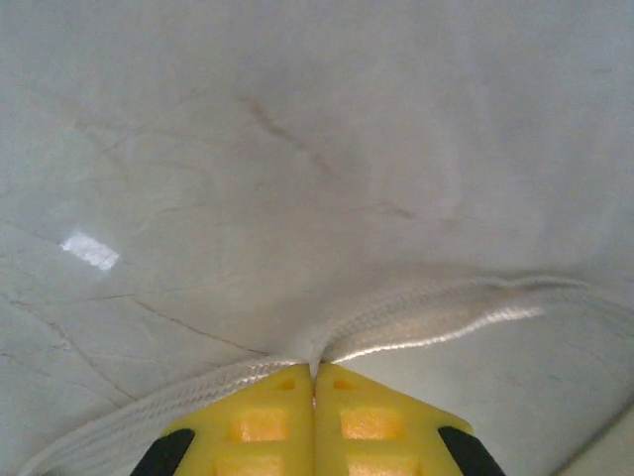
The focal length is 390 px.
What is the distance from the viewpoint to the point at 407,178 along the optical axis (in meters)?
0.092

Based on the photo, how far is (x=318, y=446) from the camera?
59mm

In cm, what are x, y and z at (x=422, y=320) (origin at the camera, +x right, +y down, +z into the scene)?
(3.0, 2.2, 10.5)

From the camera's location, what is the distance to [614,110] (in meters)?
0.094

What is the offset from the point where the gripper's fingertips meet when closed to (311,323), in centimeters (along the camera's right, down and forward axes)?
(-0.1, -1.3, 0.9)

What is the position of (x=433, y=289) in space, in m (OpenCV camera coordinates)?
(0.032, 0.013, 0.103)

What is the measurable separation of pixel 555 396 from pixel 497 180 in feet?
0.243

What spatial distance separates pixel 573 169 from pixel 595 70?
23mm

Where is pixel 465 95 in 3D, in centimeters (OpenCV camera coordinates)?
(3.5, -3.3, 8.8)

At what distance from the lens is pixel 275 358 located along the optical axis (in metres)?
0.103

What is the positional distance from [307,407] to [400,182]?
54 millimetres

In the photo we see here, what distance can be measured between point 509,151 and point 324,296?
0.057 m

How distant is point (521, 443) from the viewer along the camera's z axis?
0.124m

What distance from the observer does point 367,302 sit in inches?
3.99

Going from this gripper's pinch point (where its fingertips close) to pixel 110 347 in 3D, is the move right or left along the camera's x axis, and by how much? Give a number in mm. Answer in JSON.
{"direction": "left", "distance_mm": 51}

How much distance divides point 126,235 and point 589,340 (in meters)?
0.132

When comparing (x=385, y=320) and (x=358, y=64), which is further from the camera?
(x=385, y=320)

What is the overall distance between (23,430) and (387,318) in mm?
100

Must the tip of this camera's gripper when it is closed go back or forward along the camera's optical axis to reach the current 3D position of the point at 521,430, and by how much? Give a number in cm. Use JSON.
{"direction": "forward", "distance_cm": 3.0}

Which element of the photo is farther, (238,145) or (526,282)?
(526,282)

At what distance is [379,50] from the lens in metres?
0.083

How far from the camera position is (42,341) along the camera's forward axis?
94 millimetres

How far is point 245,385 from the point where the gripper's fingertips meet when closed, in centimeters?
2.2

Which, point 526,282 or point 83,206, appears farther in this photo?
point 526,282

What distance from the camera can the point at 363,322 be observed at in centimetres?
10.3
